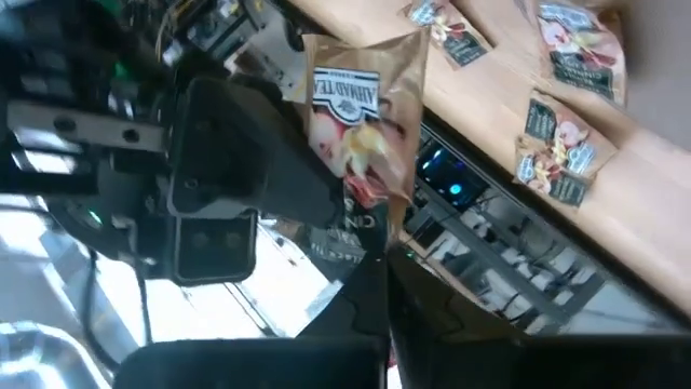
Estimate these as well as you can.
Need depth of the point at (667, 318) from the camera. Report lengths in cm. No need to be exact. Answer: roughly 35 centimetres
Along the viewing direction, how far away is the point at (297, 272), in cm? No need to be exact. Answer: roughly 351 centimetres
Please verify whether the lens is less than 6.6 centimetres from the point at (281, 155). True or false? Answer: false
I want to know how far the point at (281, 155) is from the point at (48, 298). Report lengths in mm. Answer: roughly 3308 millimetres
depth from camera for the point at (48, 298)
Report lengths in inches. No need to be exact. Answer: roughly 99 inches
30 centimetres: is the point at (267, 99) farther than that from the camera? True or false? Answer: false
